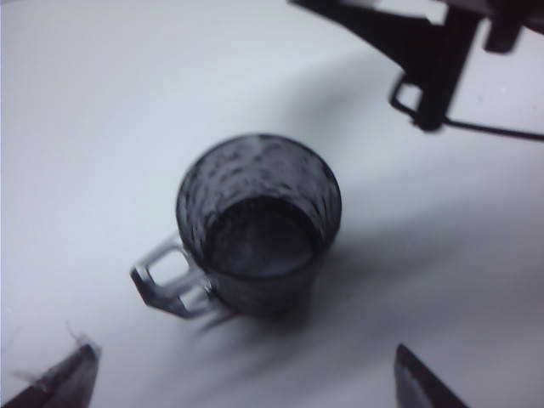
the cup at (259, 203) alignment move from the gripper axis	0.5 centimetres to the left, 4.2 centimetres down
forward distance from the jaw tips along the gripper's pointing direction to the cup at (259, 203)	15.5 centimetres
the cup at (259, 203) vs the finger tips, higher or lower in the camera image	higher
